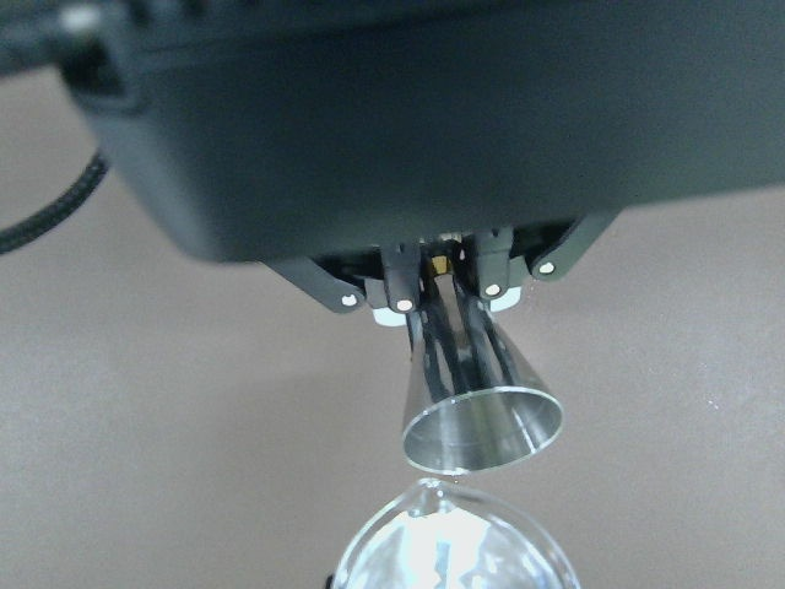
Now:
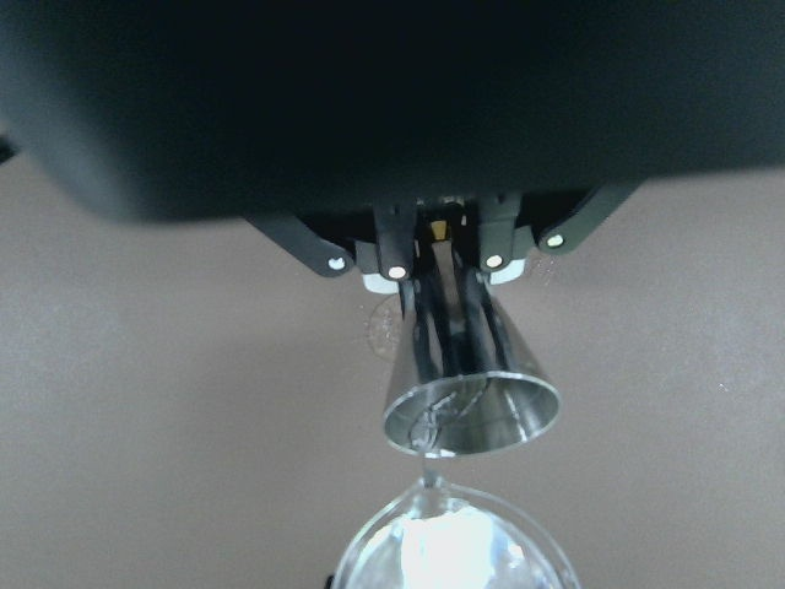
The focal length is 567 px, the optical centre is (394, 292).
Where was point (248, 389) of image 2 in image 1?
[242, 430]
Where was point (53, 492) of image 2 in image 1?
[46, 547]
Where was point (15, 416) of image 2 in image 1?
[8, 470]
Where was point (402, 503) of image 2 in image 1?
moved
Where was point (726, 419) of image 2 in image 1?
[718, 435]
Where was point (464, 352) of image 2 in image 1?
moved
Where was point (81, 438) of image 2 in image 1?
[75, 489]
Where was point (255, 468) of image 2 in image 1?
[251, 511]
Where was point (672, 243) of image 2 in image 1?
[649, 265]
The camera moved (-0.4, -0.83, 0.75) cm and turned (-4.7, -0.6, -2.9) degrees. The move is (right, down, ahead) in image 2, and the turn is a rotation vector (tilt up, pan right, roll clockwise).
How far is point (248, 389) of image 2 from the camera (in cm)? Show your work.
Match in image 1: (242, 430)
Lens distortion: small
Corrected for the turn = (242, 430) rotated by (4.7, 0.6, 2.9) degrees = (245, 374)
Disparity in y = 374 − 389 = -15 px
Pixels from centre = 374 − 292 = 82 px
Depth = (focal length × move down − pixels from centre × move ahead) ÷ disparity = (567 × (-0.83) − 82 × 0.75) ÷ (-15) = (-470.61 − 61.5) ÷ (-15) = -532.11 ÷ (-15) = 35.5 cm
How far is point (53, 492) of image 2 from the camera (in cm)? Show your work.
Match in image 1: (46, 547)
Lens distortion: small
Corrected for the turn = (46, 547) rotated by (4.7, 0.6, 2.9) degrees = (54, 475)
Disparity in y = 475 − 492 = -17 px
Pixels from centre = 475 − 292 = 183 px
Depth = (focal length × move down − pixels from centre × move ahead) ÷ disparity = (567 × (-0.83) − 183 × 0.75) ÷ (-17) = (-470.61 − 137.25) ÷ (-17) = -607.86 ÷ (-17) = 35.8 cm
